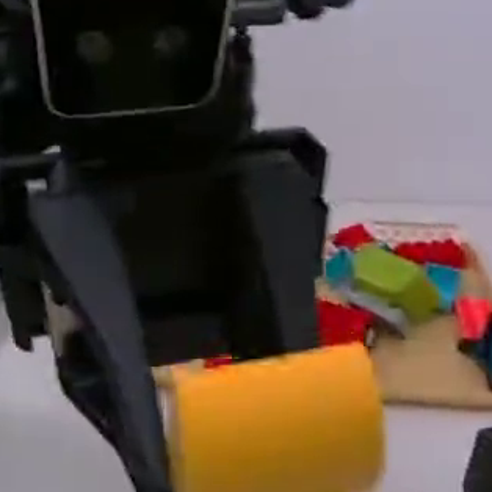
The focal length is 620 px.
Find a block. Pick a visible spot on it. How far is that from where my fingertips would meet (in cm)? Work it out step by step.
Where the fingertips would meet: at (194, 466), depth ≈ 9.5 cm
Block: at (273, 428), depth ≈ 11.7 cm
Ahead = object depth - fingertip depth = 11.7 - 9.5 = 2.2 cm
Right of the fingertips ≈ 1.5 cm
Down from the fingertips ≈ 0.1 cm
Total distance = sqrt(ahead^2 + right^2 + down^2) = sqrt(2.2^2 + 1.5^2 + 0.1^2) = 2.7 cm
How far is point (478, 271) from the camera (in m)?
0.605
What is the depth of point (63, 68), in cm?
14.1
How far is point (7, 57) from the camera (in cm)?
26.1
